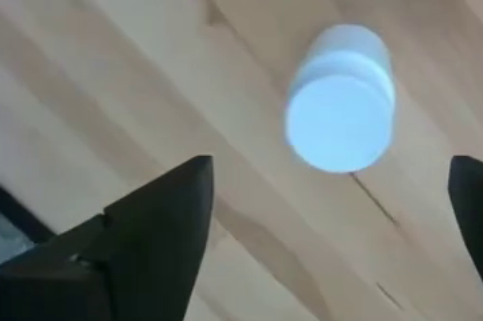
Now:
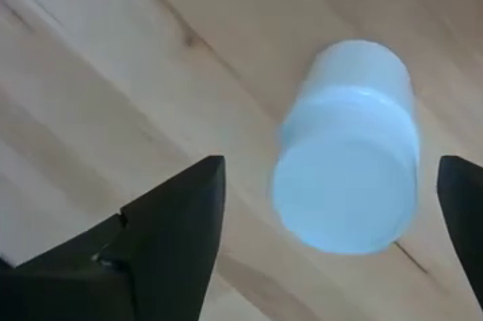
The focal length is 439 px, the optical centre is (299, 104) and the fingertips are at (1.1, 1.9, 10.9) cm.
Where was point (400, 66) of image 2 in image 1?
[382, 47]
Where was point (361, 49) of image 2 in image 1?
[351, 30]
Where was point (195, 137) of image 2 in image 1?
[211, 101]
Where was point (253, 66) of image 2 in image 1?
[264, 43]
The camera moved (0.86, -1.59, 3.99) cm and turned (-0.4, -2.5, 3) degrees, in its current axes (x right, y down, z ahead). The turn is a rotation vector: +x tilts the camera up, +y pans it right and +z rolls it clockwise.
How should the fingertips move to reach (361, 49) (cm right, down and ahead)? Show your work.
Same point in image 1: (351, 30)
Lens distortion: small
Without the rotation = (351, 30) rotated by (0.4, 2.5, -3) degrees = (367, 23)
Disparity in y = 23 - 49 = -26 px
Pixels from centre = 23 - 104 = -81 px
Depth = (focal length * move down - pixels from centre * move ahead) / disparity = (439 * (-1.59) - (-81) * 3.99) / (-26) = (-698.01 - (-323.19)) / (-26) = -374.82 / (-26) = 14.4 cm
Right of the camera = (x - centre x) * depth / focal length = (361 - 299) * 14.4 / 439 = 2.0 cm
Down from the camera = (y - centre y) * depth / focal length = (49 - 104) * 14.4 / 439 = -1.8 cm
From the fingertips = (right, down, depth) - fingertips = (2.0, -1.8, 14.4) - (1.1, 1.9, 10.9) = (0.9, -3.7, 3.5) cm
Between the fingers? no
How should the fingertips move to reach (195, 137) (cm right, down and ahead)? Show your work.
Same point in image 1: (211, 101)
Lens distortion: small
Without the rotation = (211, 101) rotated by (0.4, 2.5, -3) degrees = (231, 102)
Disparity in x = 231 - 195 = 36 px
Pixels from centre = 231 - 299 = -68 px
Depth = (focal length * move right - pixels from centre * move ahead) / disparity = (439 * 0.86 - (-68) * 3.99) / 36 = (377.54 - (-271.32)) / 36 = 648.86 / 36 = 18.0 cm
Right of the camera = (x - centre x) * depth / focal length = (195 - 299) * 18.0 / 439 = -4.3 cm
Down from the camera = (y - centre y) * depth / focal length = (137 - 104) * 18.0 / 439 = 1.4 cm
From the fingertips = (right, down, depth) - fingertips = (-4.3, 1.4, 18.0) - (1.1, 1.9, 10.9) = (-5.4, -0.5, 7.1) cm
Between the fingers? no
